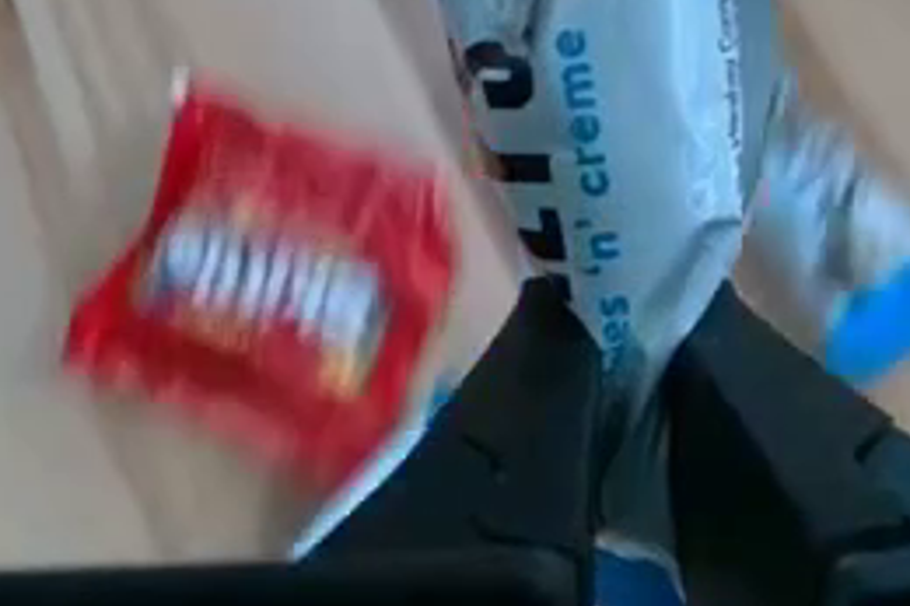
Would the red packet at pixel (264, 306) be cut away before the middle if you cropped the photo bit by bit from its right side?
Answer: no
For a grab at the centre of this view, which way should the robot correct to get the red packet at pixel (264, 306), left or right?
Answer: left
